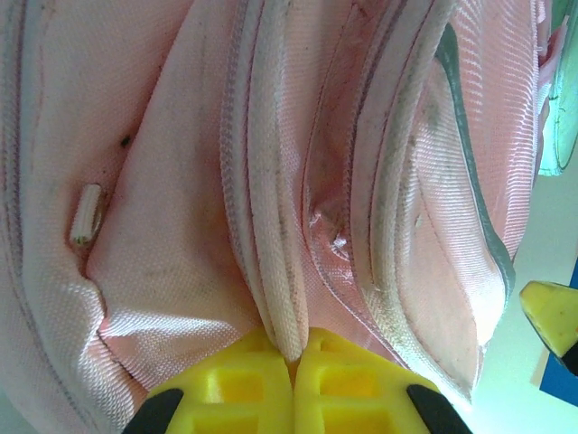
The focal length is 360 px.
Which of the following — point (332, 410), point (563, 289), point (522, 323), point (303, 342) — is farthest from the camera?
point (522, 323)

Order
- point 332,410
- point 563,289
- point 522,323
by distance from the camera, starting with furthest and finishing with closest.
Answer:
point 522,323
point 563,289
point 332,410

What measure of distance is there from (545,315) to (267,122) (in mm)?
308

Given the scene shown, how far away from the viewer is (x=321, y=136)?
9.2 centimetres

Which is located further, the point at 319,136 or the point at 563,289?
the point at 563,289

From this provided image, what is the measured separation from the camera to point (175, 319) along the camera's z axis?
91mm

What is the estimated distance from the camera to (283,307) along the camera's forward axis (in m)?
0.080

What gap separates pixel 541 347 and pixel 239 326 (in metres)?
0.783

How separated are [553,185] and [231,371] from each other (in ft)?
2.671

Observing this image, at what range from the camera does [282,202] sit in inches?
3.05

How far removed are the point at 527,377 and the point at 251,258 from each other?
2.668 feet

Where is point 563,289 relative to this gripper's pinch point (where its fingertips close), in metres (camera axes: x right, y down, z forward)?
(0.215, 0.025, 0.186)

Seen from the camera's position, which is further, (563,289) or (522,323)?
(522,323)

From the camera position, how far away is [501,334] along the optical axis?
2.330 ft

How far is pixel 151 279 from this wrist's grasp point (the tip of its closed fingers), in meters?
0.041

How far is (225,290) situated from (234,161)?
0.036 metres

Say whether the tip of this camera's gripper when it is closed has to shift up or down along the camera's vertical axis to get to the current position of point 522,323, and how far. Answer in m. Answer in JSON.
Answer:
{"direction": "down", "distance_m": 0.178}

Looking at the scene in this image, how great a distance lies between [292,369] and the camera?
0.235 ft

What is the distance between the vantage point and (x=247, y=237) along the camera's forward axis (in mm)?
79

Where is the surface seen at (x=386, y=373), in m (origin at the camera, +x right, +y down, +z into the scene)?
(0.019, 0.030, 0.068)

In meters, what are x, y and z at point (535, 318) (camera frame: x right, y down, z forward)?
(0.196, 0.083, 0.282)

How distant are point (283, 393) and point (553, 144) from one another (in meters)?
0.525

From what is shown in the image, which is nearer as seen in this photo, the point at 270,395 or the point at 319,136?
the point at 270,395

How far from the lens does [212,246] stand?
90 millimetres

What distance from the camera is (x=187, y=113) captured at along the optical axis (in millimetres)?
85

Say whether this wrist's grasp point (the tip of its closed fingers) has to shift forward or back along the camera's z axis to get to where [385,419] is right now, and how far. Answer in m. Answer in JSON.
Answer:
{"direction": "back", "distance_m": 0.035}

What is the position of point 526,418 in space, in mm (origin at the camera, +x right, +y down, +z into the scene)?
(448, 385, 668)
